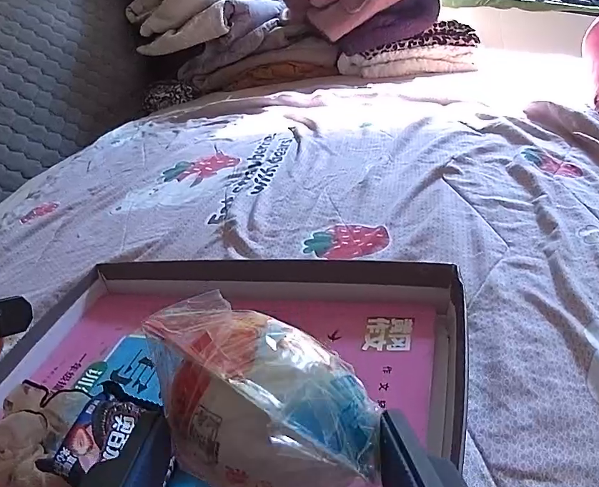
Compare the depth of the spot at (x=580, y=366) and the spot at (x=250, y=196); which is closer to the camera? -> spot at (x=580, y=366)
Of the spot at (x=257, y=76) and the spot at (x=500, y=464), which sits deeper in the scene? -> spot at (x=257, y=76)
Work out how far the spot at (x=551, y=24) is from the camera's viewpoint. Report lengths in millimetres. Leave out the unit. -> 2106
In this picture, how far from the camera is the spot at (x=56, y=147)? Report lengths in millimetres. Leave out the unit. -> 966
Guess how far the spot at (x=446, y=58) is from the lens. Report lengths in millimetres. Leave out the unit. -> 1031
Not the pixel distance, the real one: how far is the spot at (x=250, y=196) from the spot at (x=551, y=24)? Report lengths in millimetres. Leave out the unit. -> 2619
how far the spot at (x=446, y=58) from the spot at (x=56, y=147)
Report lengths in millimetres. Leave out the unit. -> 1010
